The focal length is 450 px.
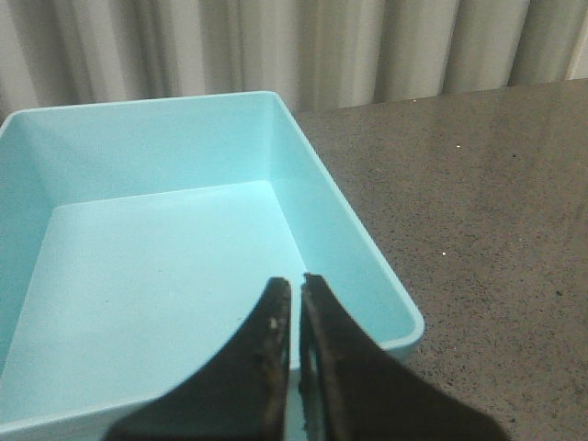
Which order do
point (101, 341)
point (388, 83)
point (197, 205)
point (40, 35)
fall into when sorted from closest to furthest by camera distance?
1. point (101, 341)
2. point (197, 205)
3. point (40, 35)
4. point (388, 83)

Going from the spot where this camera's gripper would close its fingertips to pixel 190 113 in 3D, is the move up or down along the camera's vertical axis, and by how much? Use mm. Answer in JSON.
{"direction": "up", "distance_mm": 117}

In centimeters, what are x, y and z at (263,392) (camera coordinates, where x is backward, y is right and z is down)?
(-6.0, -0.4, 2.5)

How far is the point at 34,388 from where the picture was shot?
286mm

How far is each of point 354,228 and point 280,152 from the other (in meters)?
0.177

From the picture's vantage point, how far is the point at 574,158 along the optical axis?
1.934 feet

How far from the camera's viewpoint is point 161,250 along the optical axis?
1.308ft

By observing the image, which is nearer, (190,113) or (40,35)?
(190,113)

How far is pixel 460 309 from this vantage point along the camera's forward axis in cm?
35.8

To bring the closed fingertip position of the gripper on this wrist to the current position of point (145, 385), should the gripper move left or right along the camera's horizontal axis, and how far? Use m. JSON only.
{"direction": "left", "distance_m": 0.094}

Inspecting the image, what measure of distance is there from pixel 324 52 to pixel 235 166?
0.295m

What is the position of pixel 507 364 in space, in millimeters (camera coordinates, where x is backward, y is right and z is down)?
(-317, 147, 112)

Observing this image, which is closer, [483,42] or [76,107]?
[76,107]

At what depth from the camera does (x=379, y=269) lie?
0.797ft

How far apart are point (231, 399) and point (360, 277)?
21.6cm

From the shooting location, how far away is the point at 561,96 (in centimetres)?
78.8

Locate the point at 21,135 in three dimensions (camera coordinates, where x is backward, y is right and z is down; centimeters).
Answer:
(-39.8, -23.7, -5.8)

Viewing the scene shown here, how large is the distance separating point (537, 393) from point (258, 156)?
1.031 ft

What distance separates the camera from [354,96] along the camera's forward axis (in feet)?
2.282

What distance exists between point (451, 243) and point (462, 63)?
1.412ft

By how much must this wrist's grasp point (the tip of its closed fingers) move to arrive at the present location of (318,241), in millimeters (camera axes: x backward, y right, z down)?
(-226, 18, -3)

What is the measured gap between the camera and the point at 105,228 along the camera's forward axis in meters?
0.422

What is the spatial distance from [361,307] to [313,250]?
0.303 ft

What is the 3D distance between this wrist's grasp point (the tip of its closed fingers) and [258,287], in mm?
253

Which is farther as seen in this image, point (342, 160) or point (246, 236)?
point (342, 160)

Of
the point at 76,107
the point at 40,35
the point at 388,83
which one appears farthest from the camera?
the point at 388,83

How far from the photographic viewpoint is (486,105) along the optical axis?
737 mm
